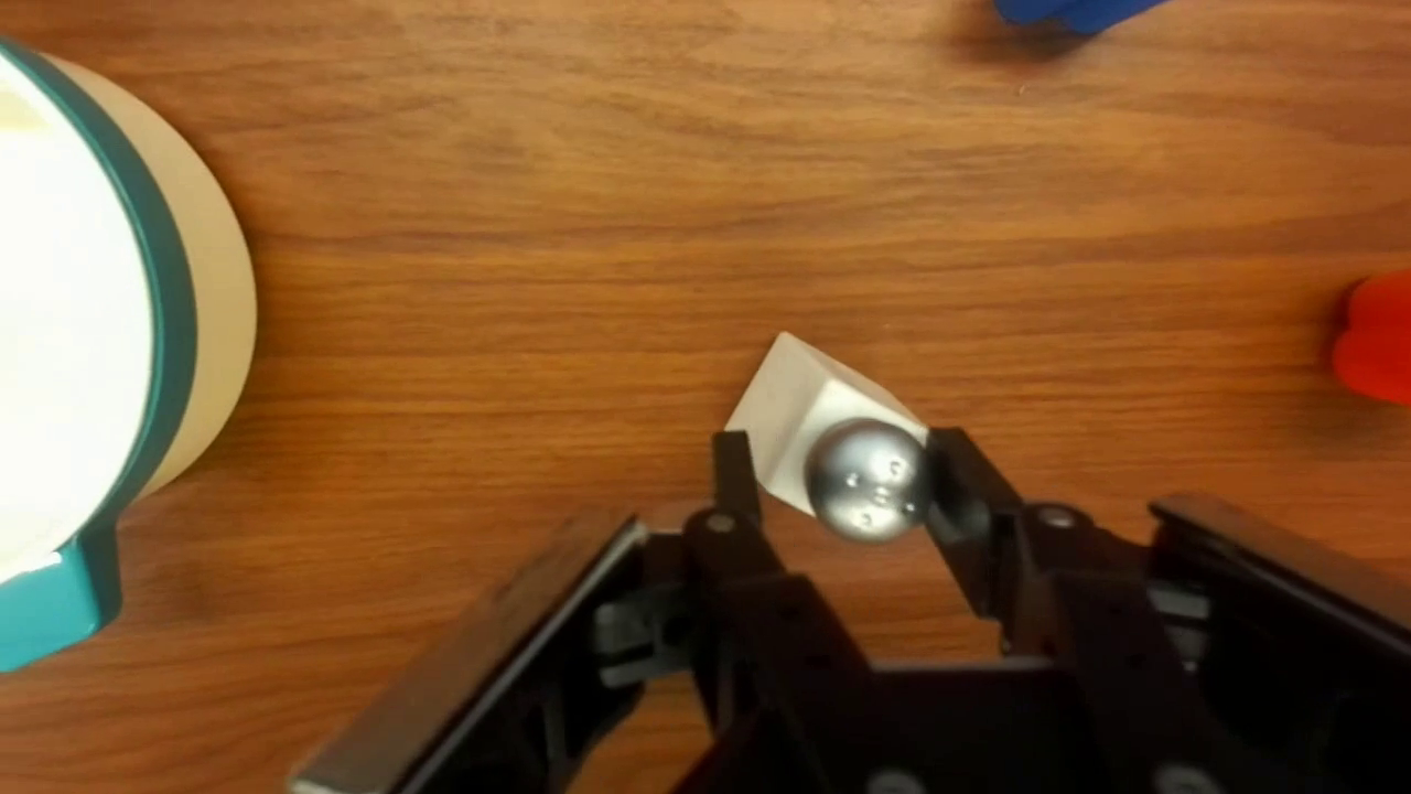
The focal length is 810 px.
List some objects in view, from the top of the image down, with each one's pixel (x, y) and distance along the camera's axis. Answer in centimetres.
- white teal container: [128, 300], 16.1 cm
- blue plastic object: [69, 594], 17.1 cm

